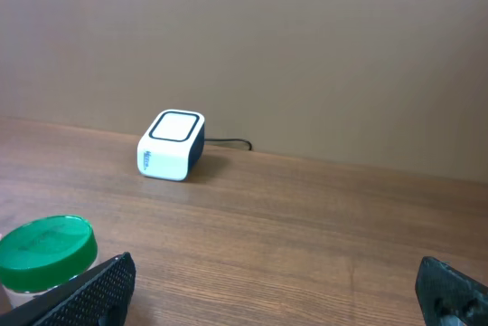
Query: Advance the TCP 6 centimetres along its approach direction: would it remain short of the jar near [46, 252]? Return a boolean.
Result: true
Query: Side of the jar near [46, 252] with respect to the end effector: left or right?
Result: left
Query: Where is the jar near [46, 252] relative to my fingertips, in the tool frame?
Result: 17.7 centimetres left / 8.4 centimetres down / 10.1 centimetres forward
